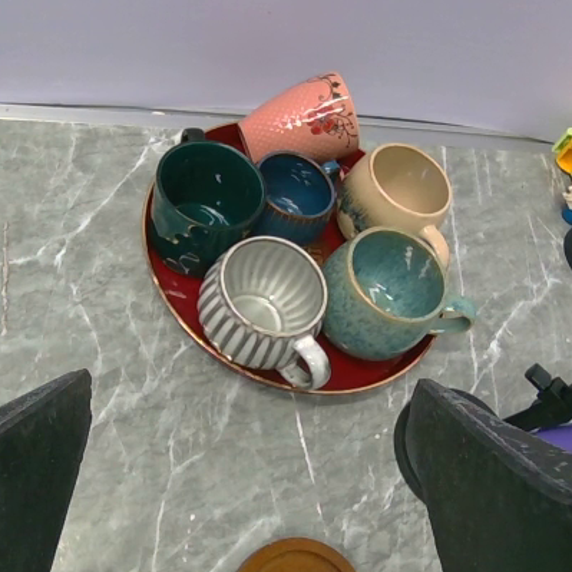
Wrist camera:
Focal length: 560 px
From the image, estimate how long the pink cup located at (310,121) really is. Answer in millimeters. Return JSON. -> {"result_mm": 105}
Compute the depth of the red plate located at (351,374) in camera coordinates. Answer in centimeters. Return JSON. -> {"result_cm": 49.3}
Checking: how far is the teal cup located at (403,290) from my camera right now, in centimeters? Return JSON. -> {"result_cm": 50.3}
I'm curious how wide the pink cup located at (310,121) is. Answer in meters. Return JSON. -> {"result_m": 0.066}
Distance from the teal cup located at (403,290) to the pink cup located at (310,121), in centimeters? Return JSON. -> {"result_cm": 17.8}
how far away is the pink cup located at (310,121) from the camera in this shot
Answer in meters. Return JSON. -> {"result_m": 0.519}
